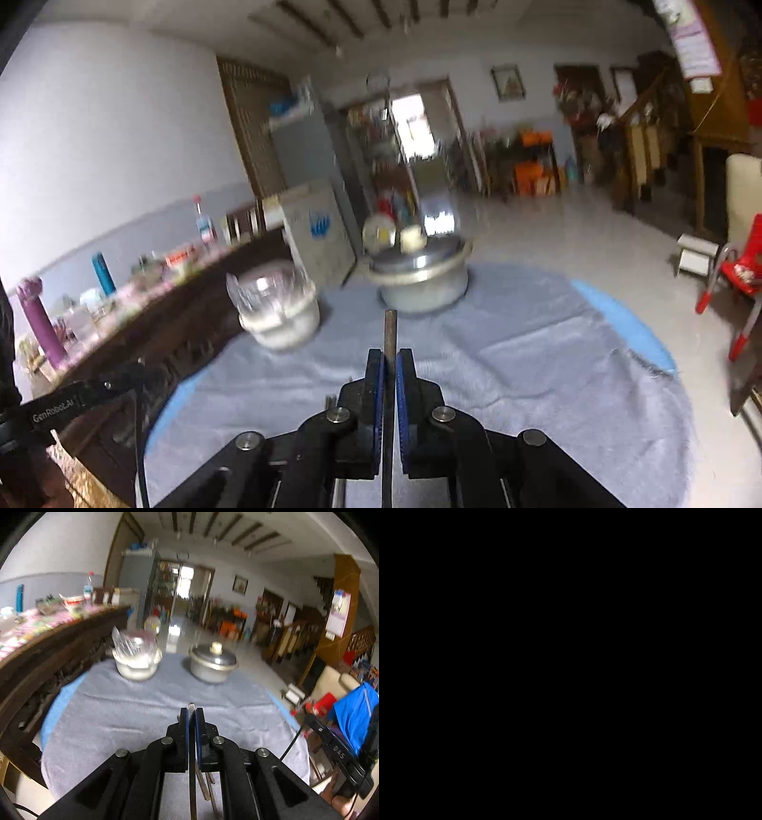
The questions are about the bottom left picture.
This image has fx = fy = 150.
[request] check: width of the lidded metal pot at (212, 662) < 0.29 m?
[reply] Yes
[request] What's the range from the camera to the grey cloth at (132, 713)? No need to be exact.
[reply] The distance from the camera to the grey cloth at (132, 713) is 37 cm.
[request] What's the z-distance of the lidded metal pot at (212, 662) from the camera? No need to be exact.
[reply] Measured from the camera, the lidded metal pot at (212, 662) is 54 cm away.
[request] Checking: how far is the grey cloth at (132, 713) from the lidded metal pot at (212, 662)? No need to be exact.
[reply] The estimated distance from the lidded metal pot at (212, 662) to the grey cloth at (132, 713) is 33 cm.
